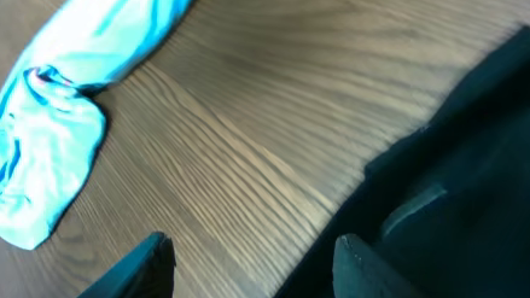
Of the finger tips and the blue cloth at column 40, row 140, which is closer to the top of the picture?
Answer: the blue cloth at column 40, row 140
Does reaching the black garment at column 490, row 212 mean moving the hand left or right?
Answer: right
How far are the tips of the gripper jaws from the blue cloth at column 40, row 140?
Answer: 37.4 cm
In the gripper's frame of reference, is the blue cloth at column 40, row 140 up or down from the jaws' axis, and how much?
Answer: 12.3 cm down
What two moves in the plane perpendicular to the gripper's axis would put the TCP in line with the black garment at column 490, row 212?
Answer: 11.9 cm to the right / 5.7 cm down
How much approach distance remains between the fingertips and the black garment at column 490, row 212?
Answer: 8.5 cm
